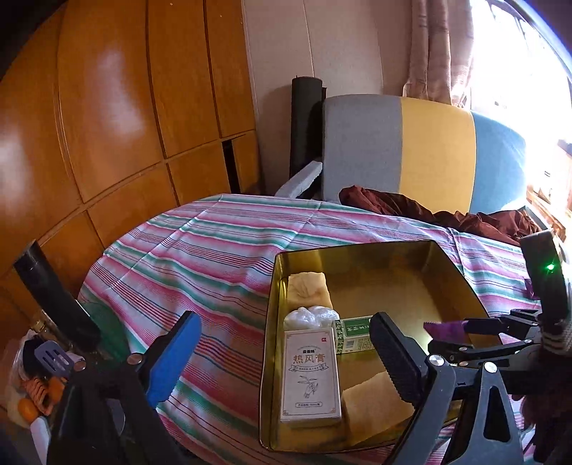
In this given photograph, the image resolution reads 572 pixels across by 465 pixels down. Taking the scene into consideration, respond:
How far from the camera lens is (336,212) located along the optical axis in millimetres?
533

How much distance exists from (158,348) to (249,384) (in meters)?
0.190

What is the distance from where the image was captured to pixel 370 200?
57.9 centimetres

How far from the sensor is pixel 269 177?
1474 millimetres

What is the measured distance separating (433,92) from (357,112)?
46.1 cm

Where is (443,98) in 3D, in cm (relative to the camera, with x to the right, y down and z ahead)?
(80.1, -76.5, 68.6)

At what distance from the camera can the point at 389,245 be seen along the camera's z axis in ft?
1.089

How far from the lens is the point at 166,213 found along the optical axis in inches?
26.60

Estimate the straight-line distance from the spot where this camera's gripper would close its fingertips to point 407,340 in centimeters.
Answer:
7.5

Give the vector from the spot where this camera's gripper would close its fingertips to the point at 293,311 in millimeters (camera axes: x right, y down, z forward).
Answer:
(12, 46, 155)

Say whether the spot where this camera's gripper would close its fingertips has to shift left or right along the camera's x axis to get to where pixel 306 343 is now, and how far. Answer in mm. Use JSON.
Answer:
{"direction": "right", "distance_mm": 22}

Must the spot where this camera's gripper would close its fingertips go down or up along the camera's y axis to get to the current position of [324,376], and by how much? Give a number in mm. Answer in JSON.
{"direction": "down", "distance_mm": 80}

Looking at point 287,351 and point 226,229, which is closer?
point 287,351

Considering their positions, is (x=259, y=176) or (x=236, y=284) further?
(x=259, y=176)

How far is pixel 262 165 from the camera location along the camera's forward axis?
56.80 inches

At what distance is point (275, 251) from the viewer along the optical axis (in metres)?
0.423

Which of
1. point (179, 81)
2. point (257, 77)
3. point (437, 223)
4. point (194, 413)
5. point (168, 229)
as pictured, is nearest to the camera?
point (194, 413)

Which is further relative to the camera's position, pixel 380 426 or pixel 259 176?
pixel 259 176

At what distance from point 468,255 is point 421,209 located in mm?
216

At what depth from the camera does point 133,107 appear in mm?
525

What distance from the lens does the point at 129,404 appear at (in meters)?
0.042

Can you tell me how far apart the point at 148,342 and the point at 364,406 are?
30.9cm

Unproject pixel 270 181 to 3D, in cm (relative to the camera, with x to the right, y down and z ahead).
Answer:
(-10.1, -48.3, 148.5)

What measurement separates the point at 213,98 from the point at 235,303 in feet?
3.466

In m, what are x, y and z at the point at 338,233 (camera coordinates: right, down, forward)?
(0.115, -0.037, 0.464)

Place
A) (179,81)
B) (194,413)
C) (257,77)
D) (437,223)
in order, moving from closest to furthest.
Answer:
(194,413), (437,223), (179,81), (257,77)

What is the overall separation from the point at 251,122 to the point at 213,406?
4.746ft
